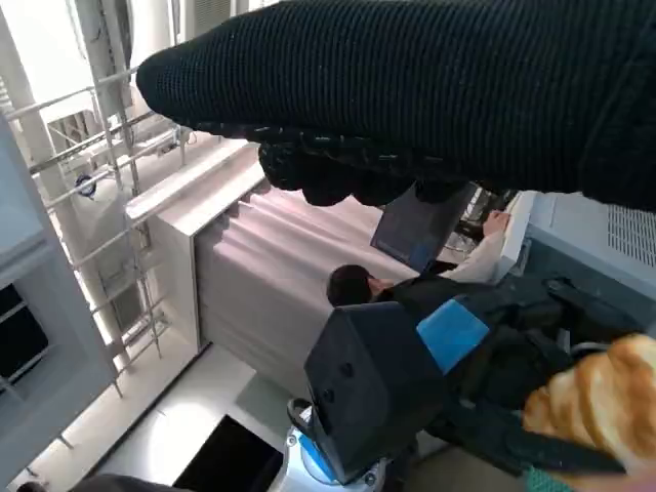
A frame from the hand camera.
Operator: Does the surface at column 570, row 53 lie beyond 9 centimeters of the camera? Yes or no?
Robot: No.
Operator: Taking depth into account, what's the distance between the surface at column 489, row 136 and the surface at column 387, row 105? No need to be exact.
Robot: Around 2 centimeters.
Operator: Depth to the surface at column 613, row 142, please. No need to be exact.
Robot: Around 6 centimeters.
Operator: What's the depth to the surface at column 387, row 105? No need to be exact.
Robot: Around 7 centimeters.
